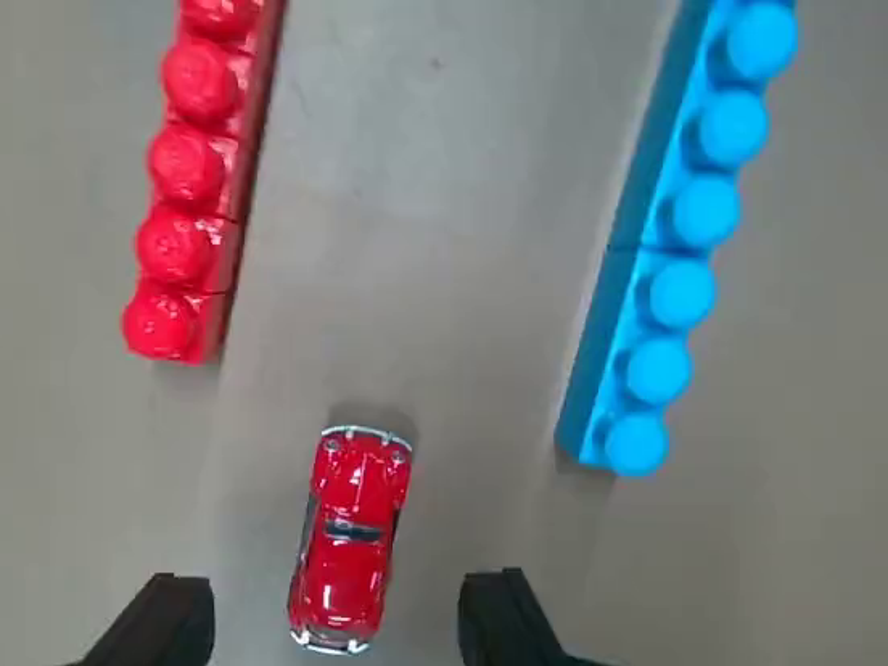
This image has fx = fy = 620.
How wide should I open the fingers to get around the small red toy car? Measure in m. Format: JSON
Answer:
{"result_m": 0.042}
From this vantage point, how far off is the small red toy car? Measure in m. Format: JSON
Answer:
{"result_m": 0.277}
